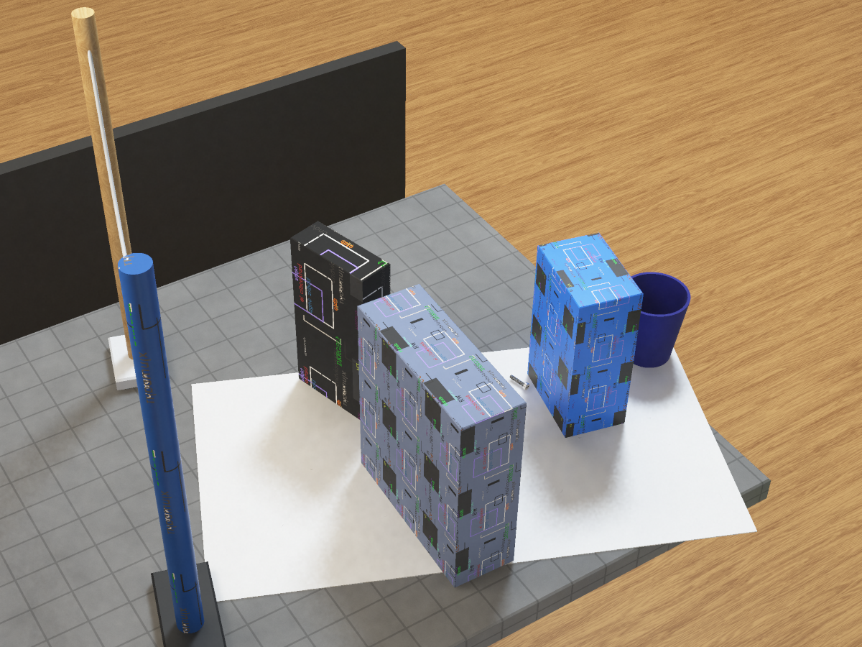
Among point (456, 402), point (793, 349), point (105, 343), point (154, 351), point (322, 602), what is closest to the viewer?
point (154, 351)

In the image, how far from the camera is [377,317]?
1.228 metres

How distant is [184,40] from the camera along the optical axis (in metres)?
3.585

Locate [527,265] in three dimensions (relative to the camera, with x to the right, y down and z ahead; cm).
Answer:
(10.8, -6.5, 160.3)

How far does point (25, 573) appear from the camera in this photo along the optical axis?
4.146 ft

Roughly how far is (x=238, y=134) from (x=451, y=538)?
62.7 cm

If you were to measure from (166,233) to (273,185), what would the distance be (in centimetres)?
14.3

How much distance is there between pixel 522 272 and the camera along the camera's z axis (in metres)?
1.593

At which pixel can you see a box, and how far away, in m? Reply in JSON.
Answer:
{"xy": [583, 333], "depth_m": 1.312}

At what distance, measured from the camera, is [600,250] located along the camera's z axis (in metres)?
1.352

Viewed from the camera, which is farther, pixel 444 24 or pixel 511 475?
pixel 444 24

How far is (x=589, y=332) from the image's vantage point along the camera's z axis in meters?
1.313

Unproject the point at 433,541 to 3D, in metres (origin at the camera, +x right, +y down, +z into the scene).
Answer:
(0.002, 0.193, 1.265)

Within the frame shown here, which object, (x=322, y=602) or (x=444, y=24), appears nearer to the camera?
(x=322, y=602)

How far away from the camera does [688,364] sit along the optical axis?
270.7 cm

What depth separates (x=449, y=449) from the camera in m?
1.162

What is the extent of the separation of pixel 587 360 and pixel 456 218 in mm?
384

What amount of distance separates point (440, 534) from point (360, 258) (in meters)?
0.264
